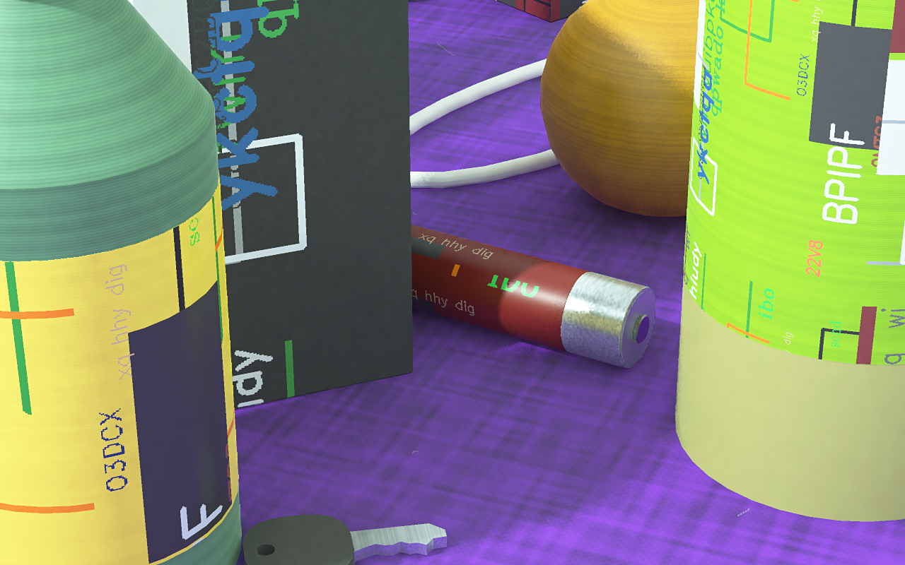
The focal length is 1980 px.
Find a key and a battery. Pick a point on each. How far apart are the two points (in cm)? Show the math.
Key: pixel (332, 541), depth: about 42.2 cm
Battery: pixel (532, 298), depth: about 49.2 cm
Difference across the image: about 6.9 cm
Depth difference = 49.2 - 42.2 = 7.0 cm
Distance = sqrt(difference across the image^2 + depth difference^2) = sqrt(6.9^2 + 7.0^2) = 9.8 cm
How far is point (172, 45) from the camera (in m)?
0.428
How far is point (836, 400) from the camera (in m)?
0.421
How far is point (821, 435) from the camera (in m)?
0.426
